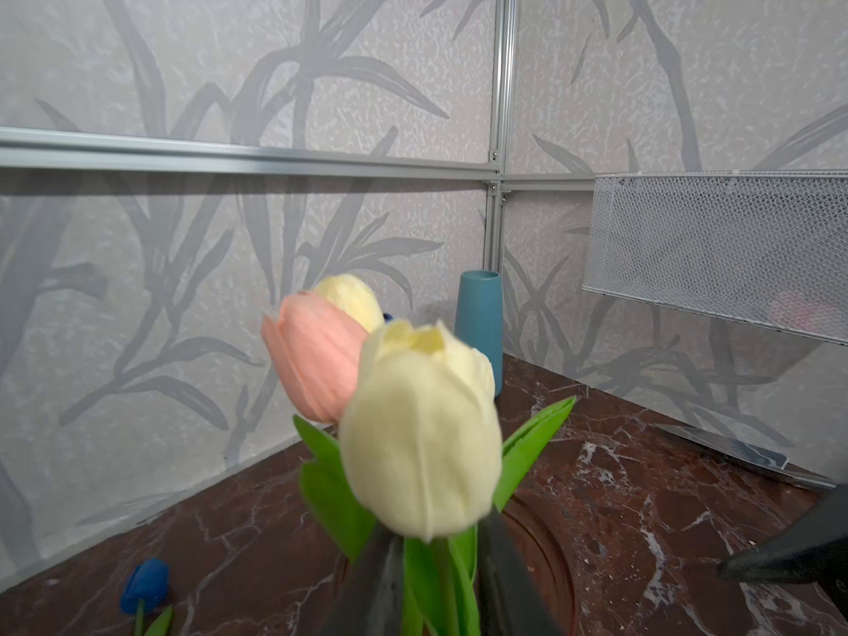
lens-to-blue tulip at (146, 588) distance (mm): 327
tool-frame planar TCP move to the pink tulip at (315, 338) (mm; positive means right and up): (-38, 30)
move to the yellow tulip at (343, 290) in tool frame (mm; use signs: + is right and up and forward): (-38, 31, 75)
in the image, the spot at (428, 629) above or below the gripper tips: below
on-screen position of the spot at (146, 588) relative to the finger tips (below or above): below
